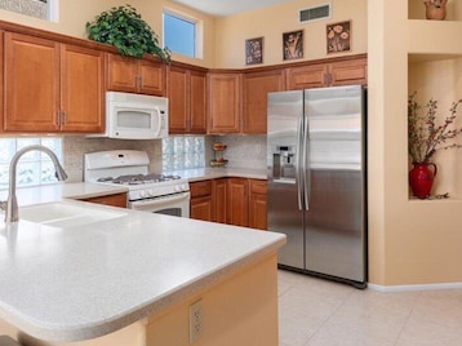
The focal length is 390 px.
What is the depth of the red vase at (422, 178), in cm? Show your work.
Opposite edges: (422, 161), (422, 199)
Real size ≈ 33.8 cm
Size in pixels = 199 - 161 = 38 px
Depth = focal length · real size / size in pixels = 390 · 33.8 / 38 = 346.9 cm
